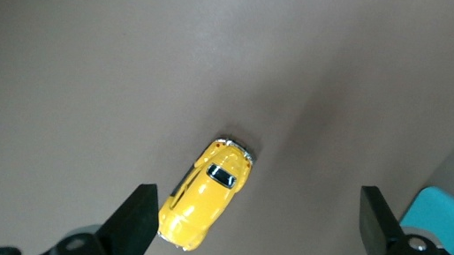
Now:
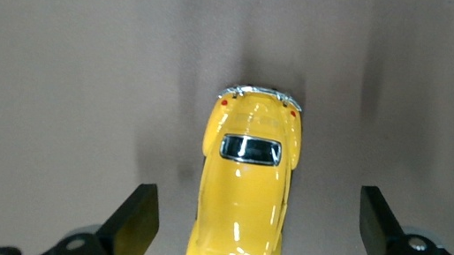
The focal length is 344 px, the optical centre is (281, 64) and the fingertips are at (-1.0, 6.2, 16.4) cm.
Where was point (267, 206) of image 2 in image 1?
[217, 205]
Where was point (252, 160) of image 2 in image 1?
[220, 180]
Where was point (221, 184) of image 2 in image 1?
[200, 185]
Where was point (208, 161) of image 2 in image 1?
[197, 172]
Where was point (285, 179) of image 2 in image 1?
[230, 197]
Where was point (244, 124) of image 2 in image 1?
[221, 161]
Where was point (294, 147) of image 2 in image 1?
[241, 182]
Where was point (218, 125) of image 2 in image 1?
[210, 155]
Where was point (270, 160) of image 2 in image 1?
[227, 184]
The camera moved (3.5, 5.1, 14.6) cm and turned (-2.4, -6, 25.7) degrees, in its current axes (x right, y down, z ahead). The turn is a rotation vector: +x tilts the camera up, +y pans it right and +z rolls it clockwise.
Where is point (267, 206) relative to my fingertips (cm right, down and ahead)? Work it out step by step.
In image 1: (217, 205)
Lens distortion: small
Without the rotation = (217, 205) rotated by (2.4, 6, -25.7) degrees = (316, 194)
Shift in x = 316 - 267 = 49 px
Pixels from centre = 316 - 281 = 35 px
Depth = (focal length · move right - pixels from centre · move ahead) / shift = (344 · 3.5 - 35 · 14.6) / 49 = (1204 - 511) / 49 = 693 / 49 = 14.1 cm
Right of the camera = (x - centre x) · depth / focal length = (267 - 281) · 14.1 / 344 = -0.6 cm
Down from the camera = (y - centre y) · depth / focal length = (206 - 64) · 14.1 / 344 = 5.8 cm
Offset = (right, down, depth) - fingertips = (-0.6, 5.8, 14.1) - (-1.0, 6.2, 16.4) = (0.4, -0.4, -2.3) cm
Is that point where the fingertips would close? yes
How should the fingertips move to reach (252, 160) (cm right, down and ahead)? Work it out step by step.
In image 1: (220, 180)
Lens distortion: small
Without the rotation = (220, 180) rotated by (2.4, 6, -25.7) degrees = (308, 171)
Shift in x = 308 - 252 = 56 px
Pixels from centre = 308 - 281 = 27 px
Depth = (focal length · move right - pixels from centre · move ahead) / shift = (344 · 3.5 - 27 · 14.6) / 56 = (1204 - 394.2) / 56 = 809.8 / 56 = 14.5 cm
Right of the camera = (x - centre x) · depth / focal length = (252 - 281) · 14.5 / 344 = -1.2 cm
Down from the camera = (y - centre y) · depth / focal length = (160 - 64) · 14.5 / 344 = 4.0 cm
Offset = (right, down, depth) - fingertips = (-1.2, 4.0, 14.5) - (-1.0, 6.2, 16.4) = (-0.2, -2.2, -1.9) cm
Is that point where the fingertips would close? no
